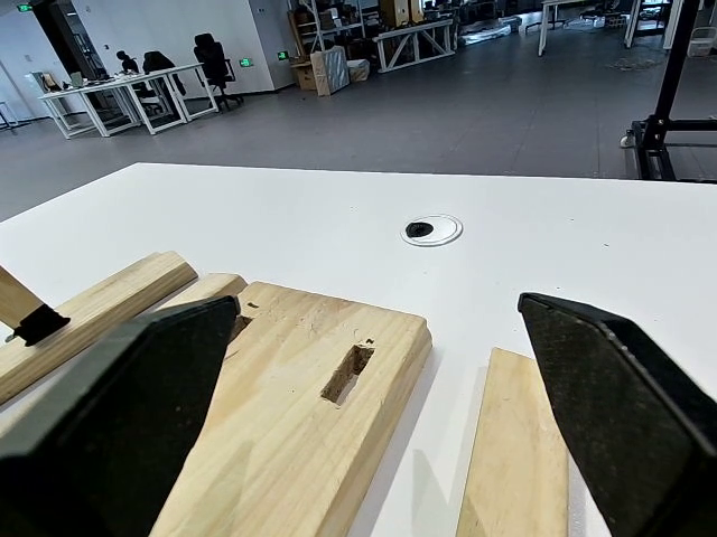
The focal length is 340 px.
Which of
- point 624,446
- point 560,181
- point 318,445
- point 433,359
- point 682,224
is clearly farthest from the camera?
point 560,181

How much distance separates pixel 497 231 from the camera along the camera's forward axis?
0.306 m

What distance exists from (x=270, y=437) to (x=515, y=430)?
0.107 meters

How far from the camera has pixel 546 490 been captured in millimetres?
125

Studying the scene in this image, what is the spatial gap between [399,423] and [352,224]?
9.20 inches

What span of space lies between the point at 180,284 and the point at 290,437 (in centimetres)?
23.0

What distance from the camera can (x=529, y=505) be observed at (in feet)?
0.401

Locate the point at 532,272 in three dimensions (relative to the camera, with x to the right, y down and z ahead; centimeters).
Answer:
(12.1, -1.0, 25.5)

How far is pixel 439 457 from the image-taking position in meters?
0.164

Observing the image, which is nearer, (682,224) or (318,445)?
(318,445)

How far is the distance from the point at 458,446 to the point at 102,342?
0.507ft

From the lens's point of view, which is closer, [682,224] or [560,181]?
[682,224]

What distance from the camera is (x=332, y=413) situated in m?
0.159

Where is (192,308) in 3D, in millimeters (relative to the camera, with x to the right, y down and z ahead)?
(-42, 5, 80)

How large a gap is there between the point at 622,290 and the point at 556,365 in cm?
19.1

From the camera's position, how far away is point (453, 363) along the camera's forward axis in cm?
20.5

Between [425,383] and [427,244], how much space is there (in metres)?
0.148

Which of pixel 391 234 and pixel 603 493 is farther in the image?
pixel 391 234

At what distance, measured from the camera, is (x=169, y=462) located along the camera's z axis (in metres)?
0.068

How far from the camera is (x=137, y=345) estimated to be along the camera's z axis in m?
0.062

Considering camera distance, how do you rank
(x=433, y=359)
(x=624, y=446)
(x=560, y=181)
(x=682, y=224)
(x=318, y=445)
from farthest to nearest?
(x=560, y=181) > (x=682, y=224) > (x=433, y=359) > (x=318, y=445) > (x=624, y=446)

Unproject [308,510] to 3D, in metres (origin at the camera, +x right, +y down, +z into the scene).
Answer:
(-0.023, 0.085, 0.129)

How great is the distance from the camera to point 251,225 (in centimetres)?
40.6
